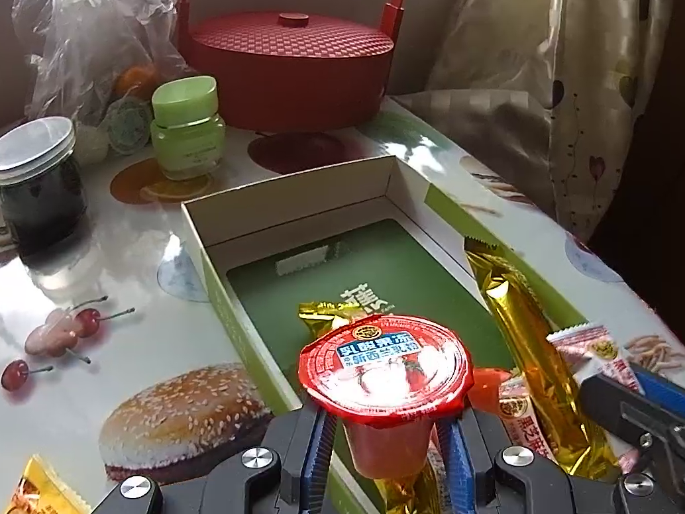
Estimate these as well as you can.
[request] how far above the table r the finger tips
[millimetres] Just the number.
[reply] 52
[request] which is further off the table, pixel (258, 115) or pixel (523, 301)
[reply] pixel (523, 301)
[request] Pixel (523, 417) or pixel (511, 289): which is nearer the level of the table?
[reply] pixel (523, 417)
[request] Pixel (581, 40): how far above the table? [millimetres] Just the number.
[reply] 125
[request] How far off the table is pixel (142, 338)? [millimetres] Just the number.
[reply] 0
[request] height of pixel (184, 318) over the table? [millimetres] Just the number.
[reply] 0
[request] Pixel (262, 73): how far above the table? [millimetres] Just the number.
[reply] 55
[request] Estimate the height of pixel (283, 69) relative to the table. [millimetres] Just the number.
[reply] 59
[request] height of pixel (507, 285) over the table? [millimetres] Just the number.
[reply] 43
